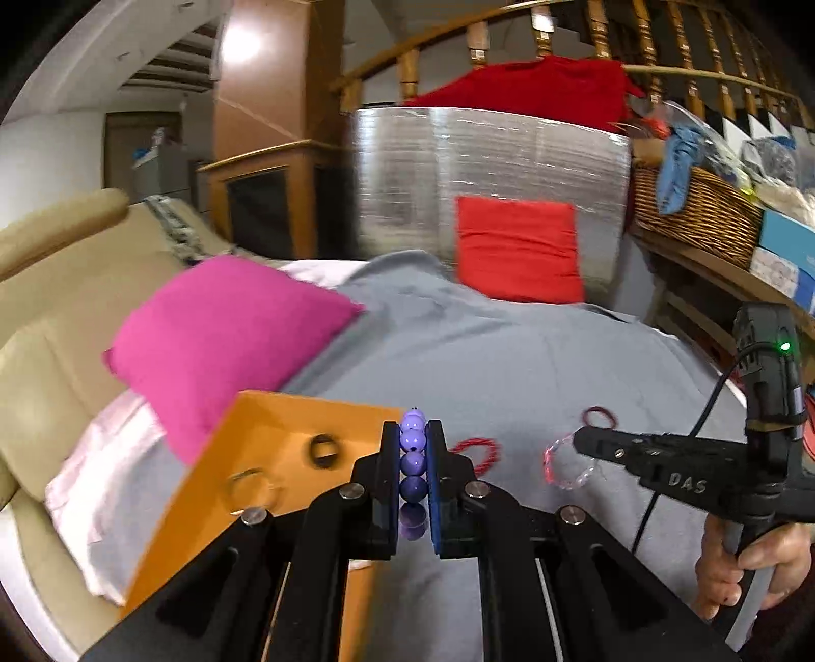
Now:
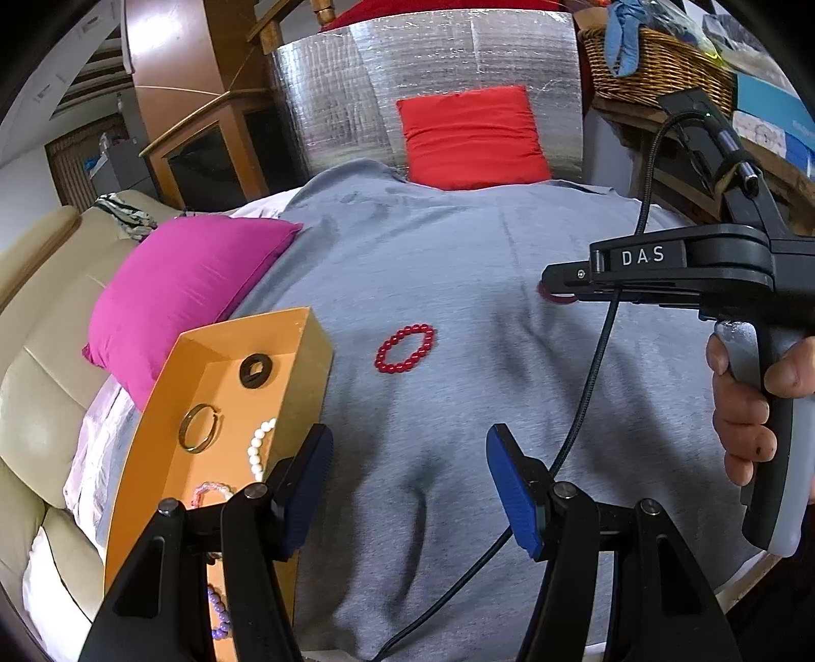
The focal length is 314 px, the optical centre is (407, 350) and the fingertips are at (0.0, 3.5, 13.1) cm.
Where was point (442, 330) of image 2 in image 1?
[502, 448]
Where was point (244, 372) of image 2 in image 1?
[310, 449]
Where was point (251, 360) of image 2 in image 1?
[318, 439]
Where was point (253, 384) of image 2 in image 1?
[322, 465]
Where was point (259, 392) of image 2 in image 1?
[327, 474]
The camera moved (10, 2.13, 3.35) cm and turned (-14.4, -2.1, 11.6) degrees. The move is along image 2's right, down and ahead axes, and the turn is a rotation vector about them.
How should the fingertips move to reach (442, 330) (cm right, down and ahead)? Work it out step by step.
Match in image 1: (502, 448)
Lens distortion: too large to triangulate
Depth ≈ 32.6 cm
Right of the camera = (x - centre x) × depth / focal length = (442 - 407) × 32.6 / 314 = 3.6 cm
Down from the camera = (y - centre y) × depth / focal length = (330 - 350) × 32.6 / 314 = -2.1 cm
From the fingertips = (right, down, depth) - fingertips = (3.6, -2.1, 32.6) - (0.0, 3.5, 13.1) = (3.6, -5.6, 19.5) cm
Between the fingers? no
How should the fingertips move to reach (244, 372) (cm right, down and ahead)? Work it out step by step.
Match in image 1: (310, 449)
Lens distortion: too large to triangulate
Depth ≈ 31.4 cm
Right of the camera ≈ -18.0 cm
Down from the camera ≈ 2.4 cm
From the fingertips = (right, down, depth) - fingertips = (-18.0, 2.4, 31.4) - (0.0, 3.5, 13.1) = (-18.0, -1.1, 18.3) cm
Between the fingers? no
